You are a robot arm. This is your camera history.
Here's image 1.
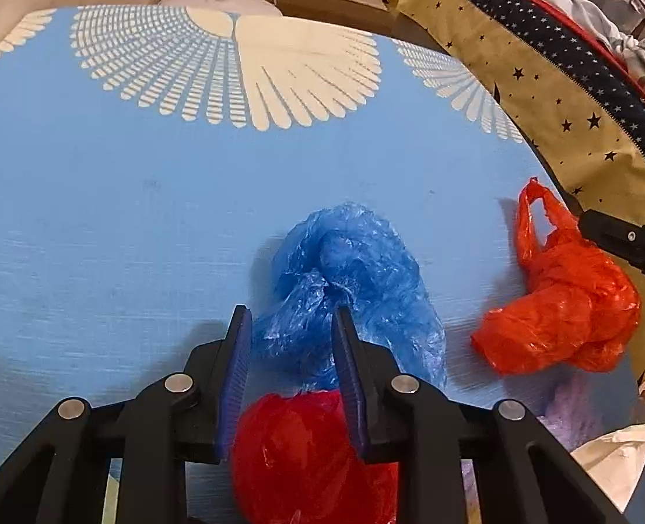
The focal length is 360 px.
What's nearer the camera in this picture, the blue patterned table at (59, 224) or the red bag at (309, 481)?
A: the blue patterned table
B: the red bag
B: the red bag
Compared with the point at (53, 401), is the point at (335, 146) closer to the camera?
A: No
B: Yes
A: No
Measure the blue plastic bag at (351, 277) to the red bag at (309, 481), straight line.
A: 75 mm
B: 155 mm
A: 75 mm
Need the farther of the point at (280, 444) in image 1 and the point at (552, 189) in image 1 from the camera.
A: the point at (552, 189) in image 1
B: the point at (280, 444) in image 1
A: the point at (552, 189) in image 1
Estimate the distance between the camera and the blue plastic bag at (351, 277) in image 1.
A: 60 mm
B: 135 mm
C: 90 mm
B: 135 mm
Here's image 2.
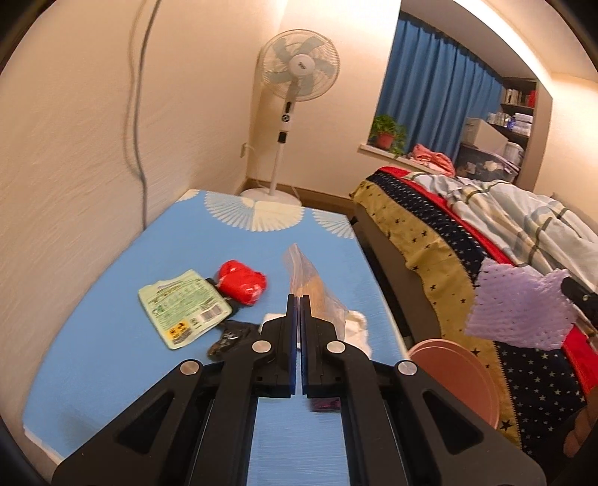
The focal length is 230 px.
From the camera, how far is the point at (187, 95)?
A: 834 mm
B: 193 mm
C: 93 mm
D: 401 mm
D: 401 mm
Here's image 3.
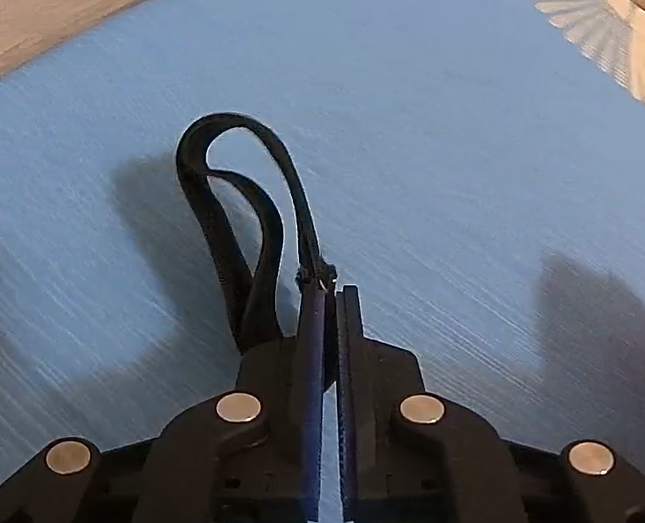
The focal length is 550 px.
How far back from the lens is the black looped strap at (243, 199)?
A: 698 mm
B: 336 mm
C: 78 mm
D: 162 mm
D: 162 mm
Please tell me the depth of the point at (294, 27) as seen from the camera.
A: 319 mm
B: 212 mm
B: 212 mm
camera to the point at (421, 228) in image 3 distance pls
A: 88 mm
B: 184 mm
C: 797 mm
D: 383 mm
B: 184 mm
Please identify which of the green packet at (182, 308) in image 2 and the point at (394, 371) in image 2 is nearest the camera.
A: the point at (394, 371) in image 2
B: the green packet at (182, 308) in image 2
A: the point at (394, 371) in image 2
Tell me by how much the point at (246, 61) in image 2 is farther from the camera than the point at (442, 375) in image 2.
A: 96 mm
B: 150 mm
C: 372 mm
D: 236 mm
C: 372 mm
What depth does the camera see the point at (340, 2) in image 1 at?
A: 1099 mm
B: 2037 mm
A: 1099 mm
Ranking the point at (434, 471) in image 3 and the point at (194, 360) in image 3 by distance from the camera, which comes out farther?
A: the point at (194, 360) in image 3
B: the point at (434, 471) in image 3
A: the point at (194, 360) in image 3
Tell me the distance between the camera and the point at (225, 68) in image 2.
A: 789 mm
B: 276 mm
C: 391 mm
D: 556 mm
D: 556 mm
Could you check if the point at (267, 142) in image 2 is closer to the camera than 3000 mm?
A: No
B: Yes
B: Yes
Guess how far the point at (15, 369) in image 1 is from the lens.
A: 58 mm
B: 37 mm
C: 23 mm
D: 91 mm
D: 91 mm
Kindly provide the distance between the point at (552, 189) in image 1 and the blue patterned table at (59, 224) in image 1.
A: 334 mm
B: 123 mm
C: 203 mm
A: 334 mm
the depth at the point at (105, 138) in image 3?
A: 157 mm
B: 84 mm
A: 157 mm
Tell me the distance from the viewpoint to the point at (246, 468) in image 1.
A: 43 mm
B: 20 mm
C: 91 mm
C: 91 mm
